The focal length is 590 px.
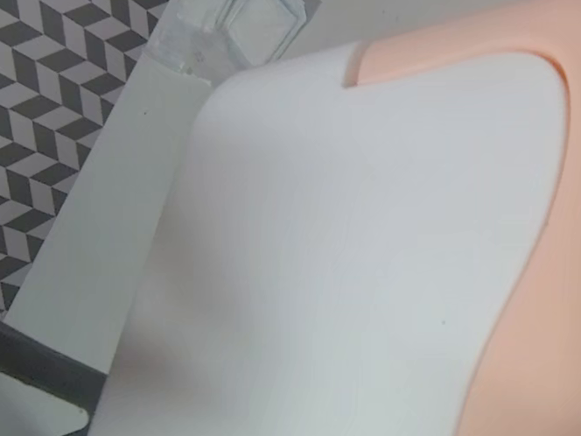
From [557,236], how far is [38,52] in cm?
65.6

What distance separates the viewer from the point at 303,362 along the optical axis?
0.12 meters

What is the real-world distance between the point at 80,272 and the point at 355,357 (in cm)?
51.3

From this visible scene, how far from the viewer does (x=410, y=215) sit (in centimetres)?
11.0

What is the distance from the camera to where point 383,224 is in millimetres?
115

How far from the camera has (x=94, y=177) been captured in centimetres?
64.3

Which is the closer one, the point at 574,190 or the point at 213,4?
the point at 574,190

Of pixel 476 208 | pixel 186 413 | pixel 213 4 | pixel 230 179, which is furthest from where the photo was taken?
pixel 213 4

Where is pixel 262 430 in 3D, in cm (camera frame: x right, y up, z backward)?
(-0.4, -3.9, -12.0)

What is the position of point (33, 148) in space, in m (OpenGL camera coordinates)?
(-0.232, 0.061, -0.685)

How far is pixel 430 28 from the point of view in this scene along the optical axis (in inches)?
5.03

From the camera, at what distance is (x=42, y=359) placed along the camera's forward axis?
199 mm

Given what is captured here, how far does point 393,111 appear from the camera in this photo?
0.12 m

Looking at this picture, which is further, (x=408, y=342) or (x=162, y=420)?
(x=162, y=420)

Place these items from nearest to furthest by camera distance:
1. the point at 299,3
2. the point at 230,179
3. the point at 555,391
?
the point at 555,391, the point at 230,179, the point at 299,3

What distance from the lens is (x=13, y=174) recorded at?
2.238ft

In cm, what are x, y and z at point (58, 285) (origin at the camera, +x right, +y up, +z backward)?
(-18.8, -5.7, -60.5)

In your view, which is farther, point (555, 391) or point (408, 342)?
point (408, 342)

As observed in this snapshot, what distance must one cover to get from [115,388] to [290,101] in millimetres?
81

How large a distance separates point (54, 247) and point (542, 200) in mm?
605

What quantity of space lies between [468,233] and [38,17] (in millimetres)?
638

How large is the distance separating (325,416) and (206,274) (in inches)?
2.22

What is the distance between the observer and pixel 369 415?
0.10m
